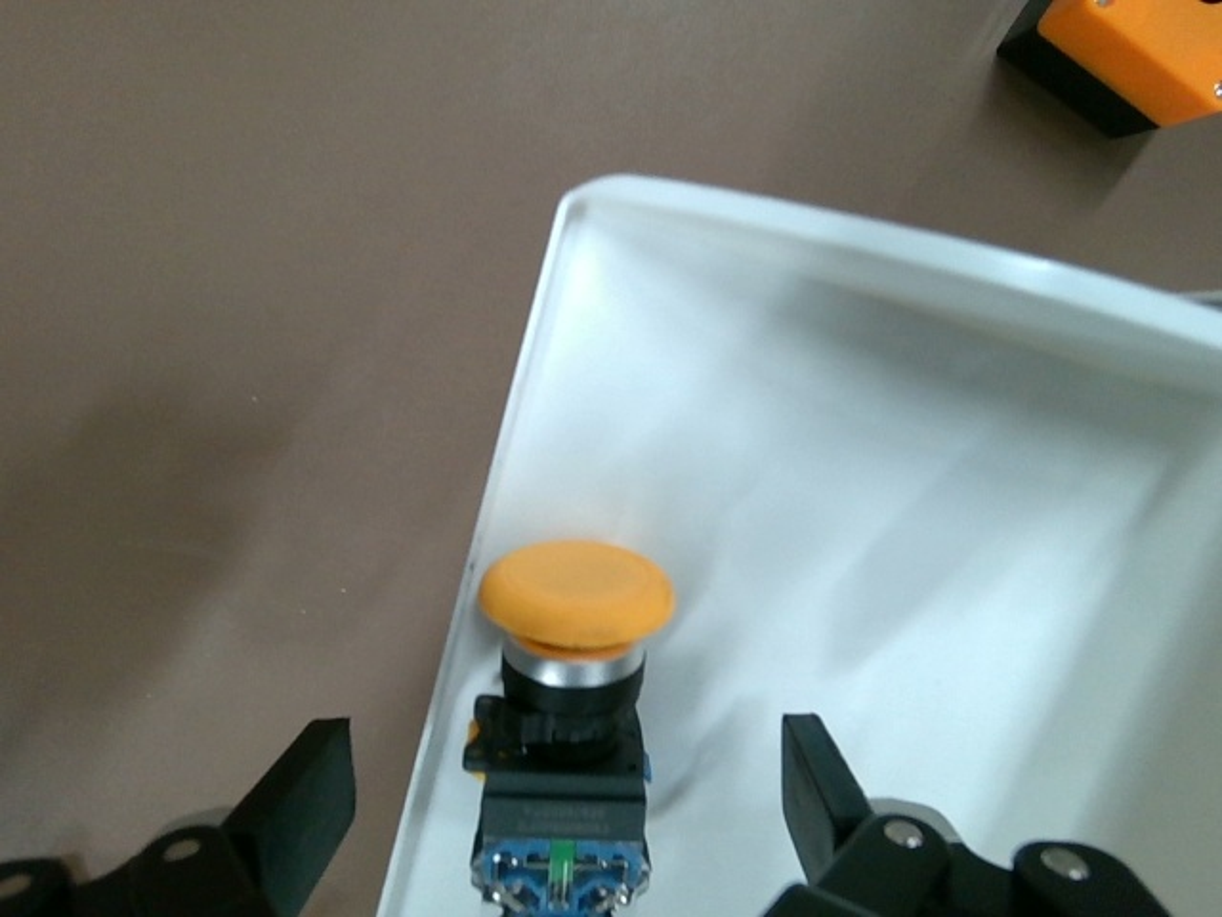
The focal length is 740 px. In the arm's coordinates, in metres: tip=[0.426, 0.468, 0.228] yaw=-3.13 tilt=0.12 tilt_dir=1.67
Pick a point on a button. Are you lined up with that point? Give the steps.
Button: pixel (575, 660)
Going straight down, the gripper lands at: (573, 642)
Offset right in the picture ≈ 0.000 m
Offset up in the picture ≈ -0.007 m
Picture right, in the arm's axes = (cos(yaw), sin(yaw)) = (cos(-3.13), sin(-3.13)) = (-1.000, -0.012)
Picture up, in the arm's axes = (-sin(yaw), cos(yaw)) = (0.012, -1.000)
Move = offset right × picture right + offset up × picture up = 0.000 × (-1.000, -0.012) + (-0.007) × (0.012, -1.000) = (0.000, 0.007) m
Target = tip + move = (0.426, 0.468) + (0.000, 0.007) = (0.426, 0.475) m
Length of the move = √(0.000² + 0.007²) = 0.007 m
Lined up (within 0.02 m)? 0.007 < 0.02, so yes
